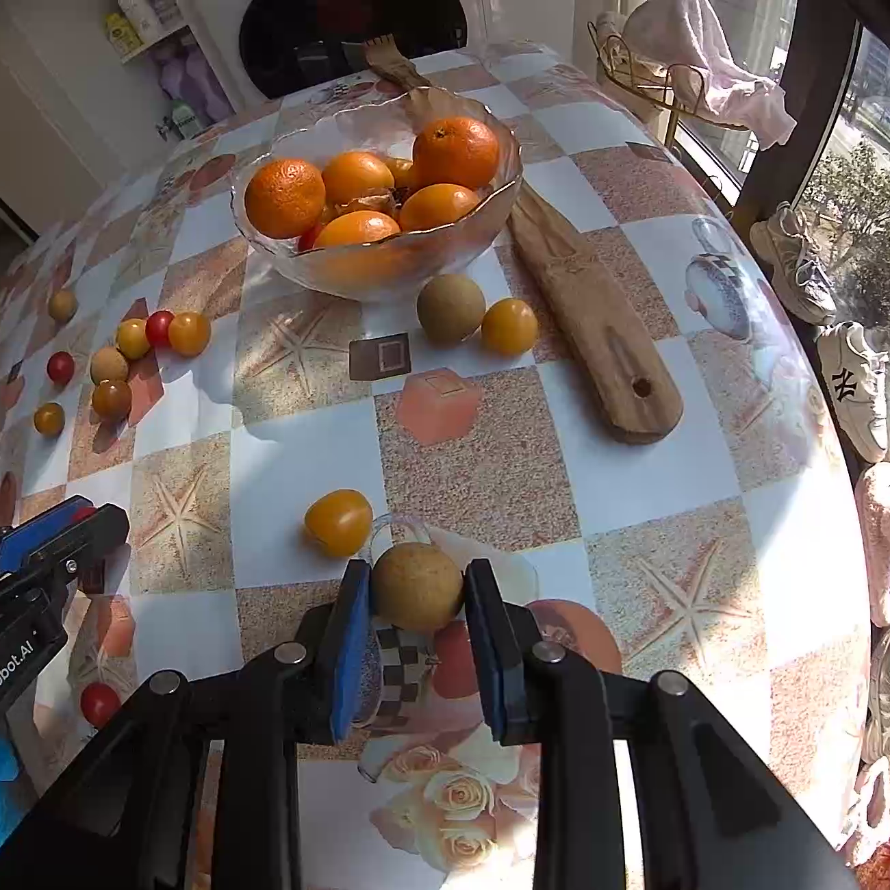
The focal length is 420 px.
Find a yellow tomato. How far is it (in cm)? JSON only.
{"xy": [341, 520], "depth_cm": 13.0}
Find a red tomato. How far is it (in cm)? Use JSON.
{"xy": [158, 322], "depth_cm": 17.6}
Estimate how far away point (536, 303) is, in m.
0.160
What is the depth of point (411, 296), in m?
0.172
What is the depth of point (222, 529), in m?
0.154
